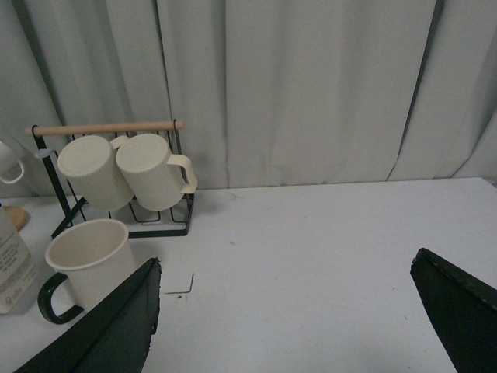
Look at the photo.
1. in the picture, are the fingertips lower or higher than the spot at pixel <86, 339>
Higher
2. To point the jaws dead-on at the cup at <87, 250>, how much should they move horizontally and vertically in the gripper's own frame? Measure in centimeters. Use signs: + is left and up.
[23.1, -21.4]
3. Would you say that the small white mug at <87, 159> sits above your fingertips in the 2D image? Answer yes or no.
Yes
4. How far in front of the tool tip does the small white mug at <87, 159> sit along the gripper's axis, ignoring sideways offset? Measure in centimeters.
31.3
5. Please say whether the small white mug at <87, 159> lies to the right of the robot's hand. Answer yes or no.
No
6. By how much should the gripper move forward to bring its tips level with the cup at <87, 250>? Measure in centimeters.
24.8
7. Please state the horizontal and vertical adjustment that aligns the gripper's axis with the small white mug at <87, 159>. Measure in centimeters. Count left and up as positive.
[23.2, -10.7]
